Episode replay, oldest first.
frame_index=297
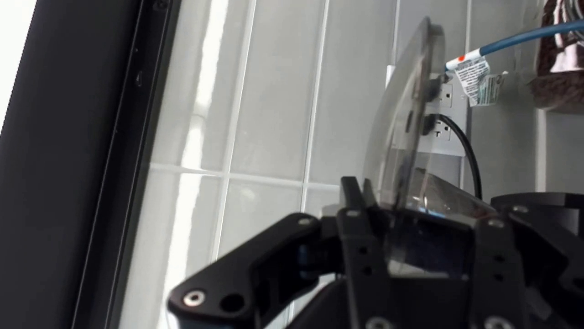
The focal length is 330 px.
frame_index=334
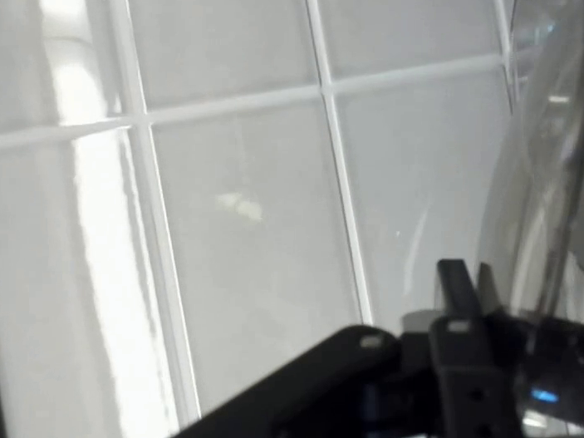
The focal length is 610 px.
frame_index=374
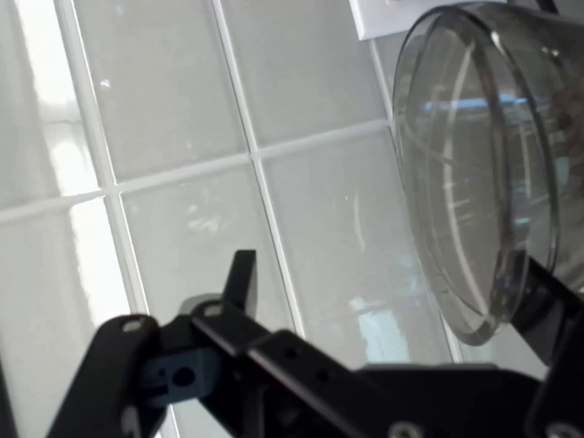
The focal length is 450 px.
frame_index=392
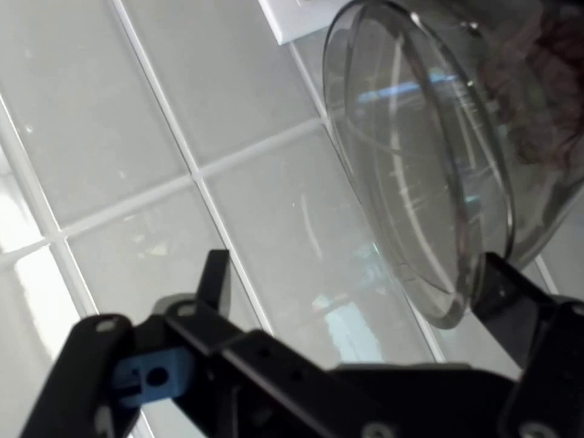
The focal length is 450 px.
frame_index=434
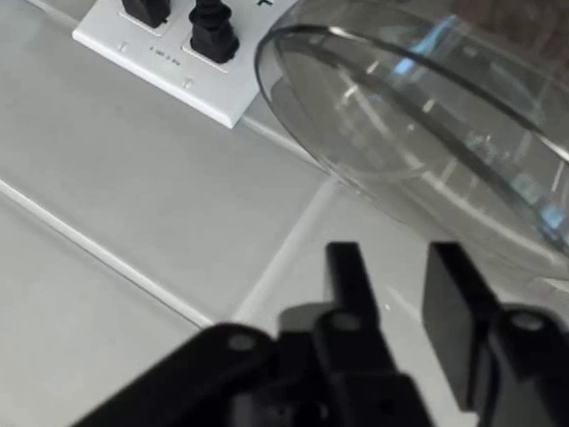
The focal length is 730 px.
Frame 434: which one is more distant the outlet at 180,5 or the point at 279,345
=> outlet at 180,5
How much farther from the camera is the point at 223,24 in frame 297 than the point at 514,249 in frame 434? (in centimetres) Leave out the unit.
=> 22.6
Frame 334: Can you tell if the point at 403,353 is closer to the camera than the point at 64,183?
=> Yes.
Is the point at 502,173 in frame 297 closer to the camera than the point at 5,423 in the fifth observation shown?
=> No.
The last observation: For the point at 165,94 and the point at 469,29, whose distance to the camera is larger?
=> point at 165,94
